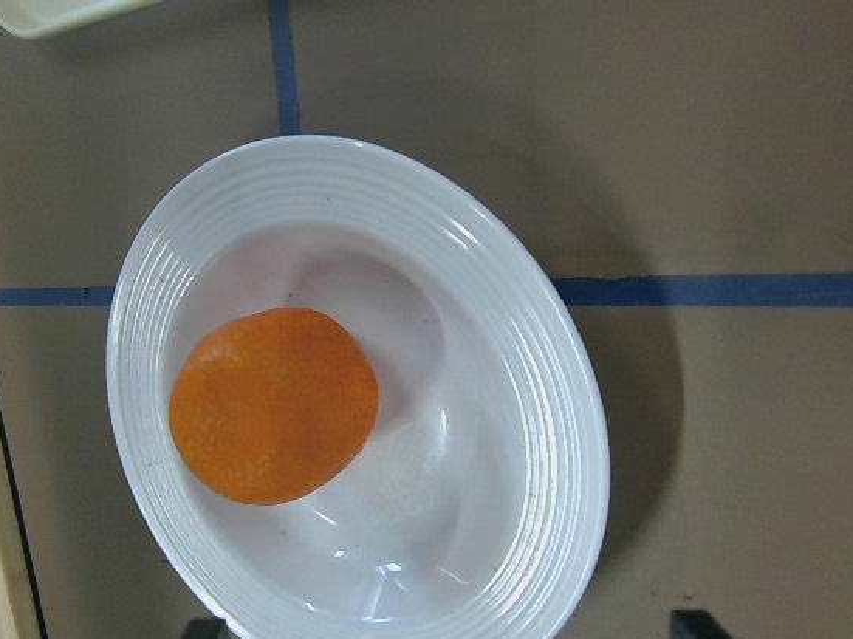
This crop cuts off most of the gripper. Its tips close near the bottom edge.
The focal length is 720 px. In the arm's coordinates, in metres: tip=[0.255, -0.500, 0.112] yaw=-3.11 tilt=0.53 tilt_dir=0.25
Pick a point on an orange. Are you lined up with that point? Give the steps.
Orange: at (273, 406)
Going straight down, the gripper lands at: (564, 497)
Error right in the image ≈ -0.087 m
Error up in the image ≈ 0.032 m
Image right, in the arm's axes = (cos(yaw), sin(yaw)) = (cos(-3.11), sin(-3.11)) = (-1.000, -0.032)
Image up, in the arm's axes = (-sin(yaw), cos(yaw)) = (0.032, -1.000)
Move = error right × image right + error up × image up = -0.087 × (-1.000, -0.032) + 0.032 × (0.032, -1.000) = (0.088, -0.029) m
New position = tip + move = (0.255, -0.500) + (0.088, -0.029) = (0.343, -0.529) m
Length of the move = √(0.088² + (-0.029)²) = 0.093 m
Lined up (within 0.02 m)? 0.093 ≥ 0.02, so no
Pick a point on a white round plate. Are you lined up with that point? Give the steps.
White round plate: at (411, 580)
Going straight down, the gripper lands at: (564, 497)
Error right in the image ≈ -0.067 m
Error up in the image ≈ -0.053 m
Image right, in the arm's axes = (cos(yaw), sin(yaw)) = (cos(-3.11), sin(-3.11)) = (-1.000, -0.032)
Image up, in the arm's axes = (-sin(yaw), cos(yaw)) = (0.032, -1.000)
Move = error right × image right + error up × image up = -0.067 × (-1.000, -0.032) + (-0.053) × (0.032, -1.000) = (0.065, 0.055) m
New position = tip + move = (0.255, -0.500) + (0.065, 0.055) = (0.320, -0.445) m
Length of the move = √(0.065² + 0.055²) = 0.085 m
Lined up (within 0.02 m)? 0.085 ≥ 0.02, so no
